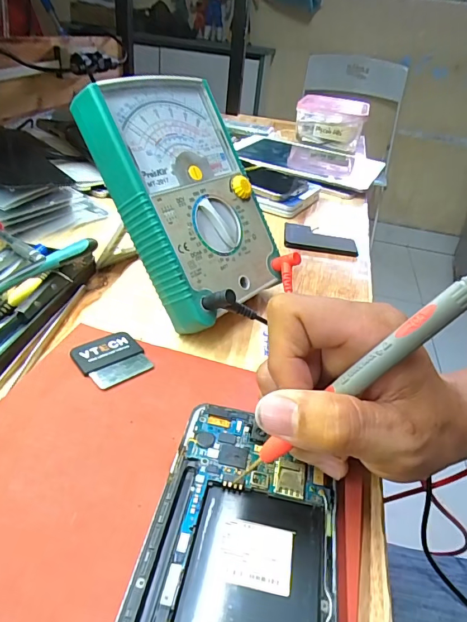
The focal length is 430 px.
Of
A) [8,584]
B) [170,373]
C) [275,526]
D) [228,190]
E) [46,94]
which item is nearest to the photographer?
[8,584]

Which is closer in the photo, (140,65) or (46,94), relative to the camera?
(46,94)

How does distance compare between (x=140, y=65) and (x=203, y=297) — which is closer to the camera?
(x=203, y=297)

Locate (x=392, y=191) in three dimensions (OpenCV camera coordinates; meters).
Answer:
(0.824, -0.618, 2.218)

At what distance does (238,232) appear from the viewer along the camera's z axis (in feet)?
1.034

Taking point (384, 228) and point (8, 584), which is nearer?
point (8, 584)

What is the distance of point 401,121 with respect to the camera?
6.208 ft

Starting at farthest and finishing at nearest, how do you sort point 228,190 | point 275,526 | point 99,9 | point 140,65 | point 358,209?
point 99,9 > point 140,65 > point 358,209 > point 228,190 > point 275,526

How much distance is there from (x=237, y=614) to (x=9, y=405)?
15.5 centimetres

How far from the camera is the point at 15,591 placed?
6.25 inches

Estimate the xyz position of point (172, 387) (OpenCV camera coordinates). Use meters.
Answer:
(-0.036, 0.046, 0.254)

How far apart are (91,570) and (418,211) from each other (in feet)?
8.315

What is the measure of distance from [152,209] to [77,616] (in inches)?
8.16

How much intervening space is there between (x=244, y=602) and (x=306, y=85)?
7.636 ft

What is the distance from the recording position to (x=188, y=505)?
187mm

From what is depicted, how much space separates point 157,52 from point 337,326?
1965 millimetres

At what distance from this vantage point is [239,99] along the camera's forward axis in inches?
84.86

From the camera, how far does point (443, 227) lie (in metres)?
2.514

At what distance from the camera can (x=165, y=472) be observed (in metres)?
0.206

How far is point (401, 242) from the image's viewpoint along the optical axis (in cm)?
234.2

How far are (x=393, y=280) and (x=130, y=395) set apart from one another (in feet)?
6.401

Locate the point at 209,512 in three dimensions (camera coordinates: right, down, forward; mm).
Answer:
(-11, 89, 189)

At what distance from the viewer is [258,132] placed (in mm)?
815
